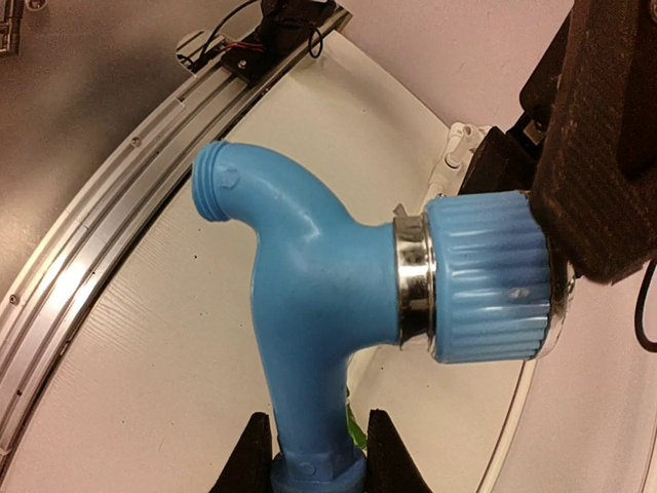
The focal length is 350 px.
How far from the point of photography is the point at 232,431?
0.38 m

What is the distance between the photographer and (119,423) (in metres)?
0.33

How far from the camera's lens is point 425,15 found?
1.715ft

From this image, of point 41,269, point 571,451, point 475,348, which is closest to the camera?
point 475,348

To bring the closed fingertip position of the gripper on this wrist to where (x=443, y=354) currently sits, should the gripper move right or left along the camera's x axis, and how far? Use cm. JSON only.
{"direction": "right", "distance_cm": 2.3}

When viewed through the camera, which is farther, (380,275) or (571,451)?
(571,451)

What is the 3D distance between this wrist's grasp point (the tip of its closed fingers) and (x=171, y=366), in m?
0.34

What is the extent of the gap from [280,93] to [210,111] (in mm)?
123

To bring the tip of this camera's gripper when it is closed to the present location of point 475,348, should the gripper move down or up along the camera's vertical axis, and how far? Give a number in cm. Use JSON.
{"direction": "up", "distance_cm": 3.1}

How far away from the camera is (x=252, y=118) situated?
18.99 inches

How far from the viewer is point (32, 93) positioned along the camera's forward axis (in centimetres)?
33.7

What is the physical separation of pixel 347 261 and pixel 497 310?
0.03 metres

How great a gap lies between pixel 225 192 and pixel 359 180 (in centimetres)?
48.3

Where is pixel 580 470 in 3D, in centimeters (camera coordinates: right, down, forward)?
(44.9, 38.6, 40.9)

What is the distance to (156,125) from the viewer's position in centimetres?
40.7

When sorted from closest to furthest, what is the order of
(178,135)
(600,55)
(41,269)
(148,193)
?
1. (600,55)
2. (41,269)
3. (148,193)
4. (178,135)

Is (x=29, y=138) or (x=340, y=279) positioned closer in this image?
(x=340, y=279)

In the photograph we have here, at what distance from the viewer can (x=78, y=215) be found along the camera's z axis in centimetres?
34.5

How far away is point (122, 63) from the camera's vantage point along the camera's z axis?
15.89 inches

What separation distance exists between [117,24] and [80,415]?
0.55 m

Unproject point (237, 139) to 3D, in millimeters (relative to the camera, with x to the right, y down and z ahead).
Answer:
(-115, -150, 466)

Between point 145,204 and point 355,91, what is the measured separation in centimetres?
40.3

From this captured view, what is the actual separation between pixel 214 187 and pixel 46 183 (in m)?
0.41

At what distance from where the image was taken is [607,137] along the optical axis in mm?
36

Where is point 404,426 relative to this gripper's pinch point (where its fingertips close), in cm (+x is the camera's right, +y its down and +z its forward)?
(12.6, 22.1, 38.7)

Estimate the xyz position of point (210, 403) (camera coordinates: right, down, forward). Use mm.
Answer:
(-130, 184, 377)

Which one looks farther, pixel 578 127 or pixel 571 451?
pixel 571 451
